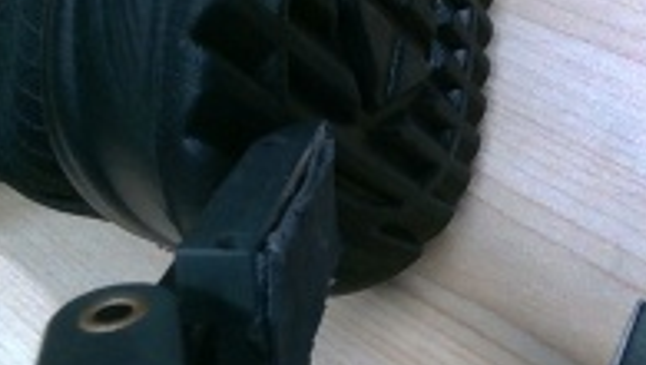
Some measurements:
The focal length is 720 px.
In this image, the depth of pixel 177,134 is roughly 9 cm.
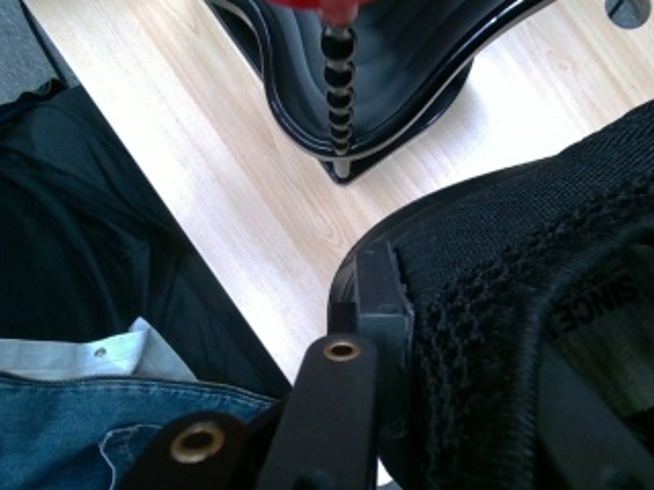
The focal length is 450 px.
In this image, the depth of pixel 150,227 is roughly 56 cm.
